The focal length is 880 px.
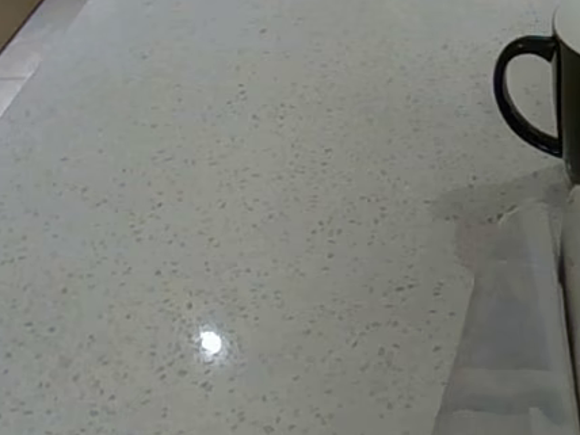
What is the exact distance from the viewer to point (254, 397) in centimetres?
38.9

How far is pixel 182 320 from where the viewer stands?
1.426ft

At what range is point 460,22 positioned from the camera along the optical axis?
0.627 meters

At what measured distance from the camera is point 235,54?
632mm

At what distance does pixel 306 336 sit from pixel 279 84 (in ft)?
0.748

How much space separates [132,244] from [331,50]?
21.5cm

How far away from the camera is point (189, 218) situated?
0.493 meters

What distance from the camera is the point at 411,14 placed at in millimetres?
648

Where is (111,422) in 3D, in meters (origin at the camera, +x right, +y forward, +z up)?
(-0.073, 0.396, -0.088)

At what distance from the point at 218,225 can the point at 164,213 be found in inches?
1.33

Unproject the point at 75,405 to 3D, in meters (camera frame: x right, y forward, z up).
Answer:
(-0.090, 0.409, -0.083)

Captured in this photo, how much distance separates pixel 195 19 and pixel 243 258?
0.275 m

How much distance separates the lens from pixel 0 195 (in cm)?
53.7

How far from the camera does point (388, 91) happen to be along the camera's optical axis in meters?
0.568

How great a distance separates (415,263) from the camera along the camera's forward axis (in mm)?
436

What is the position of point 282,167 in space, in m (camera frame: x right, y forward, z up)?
(-0.001, 0.519, 0.028)
